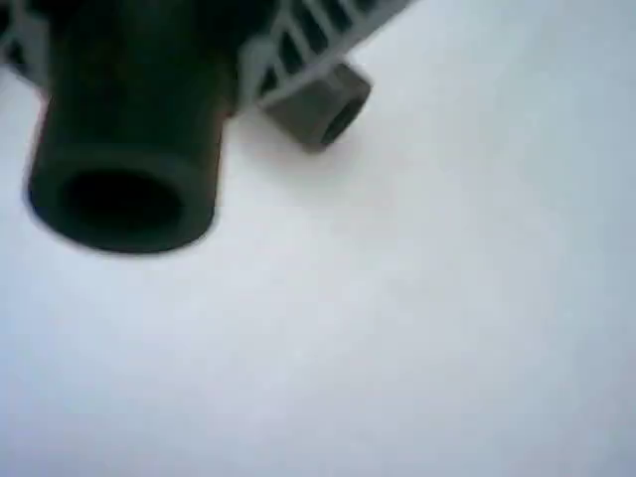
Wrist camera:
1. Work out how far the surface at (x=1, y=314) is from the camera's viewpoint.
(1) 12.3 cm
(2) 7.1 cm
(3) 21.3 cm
3
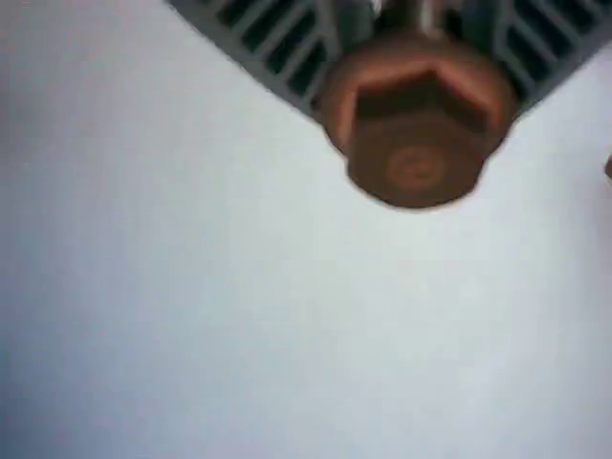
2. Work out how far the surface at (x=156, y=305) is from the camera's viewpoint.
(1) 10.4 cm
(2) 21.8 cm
2
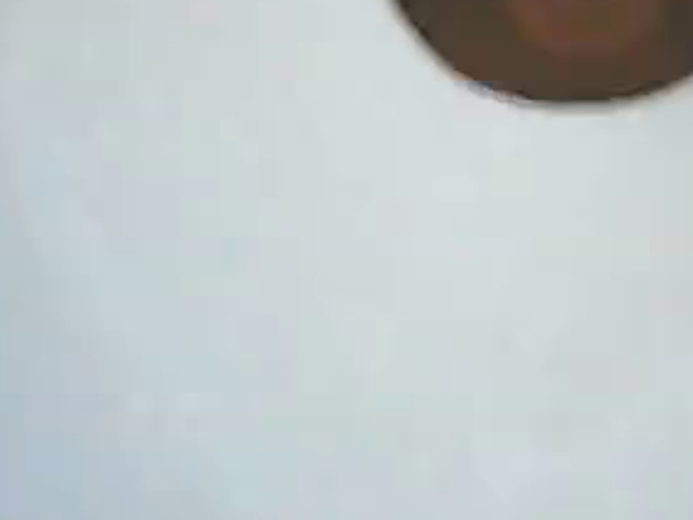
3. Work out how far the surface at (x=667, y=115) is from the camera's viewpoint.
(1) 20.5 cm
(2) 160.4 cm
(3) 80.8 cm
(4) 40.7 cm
1
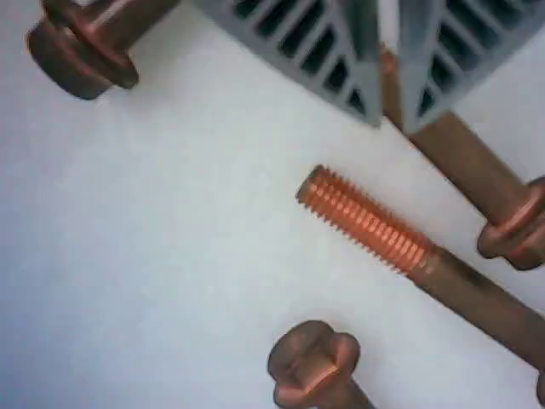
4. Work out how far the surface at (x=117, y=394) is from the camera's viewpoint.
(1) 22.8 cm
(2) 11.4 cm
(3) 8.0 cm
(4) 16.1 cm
4
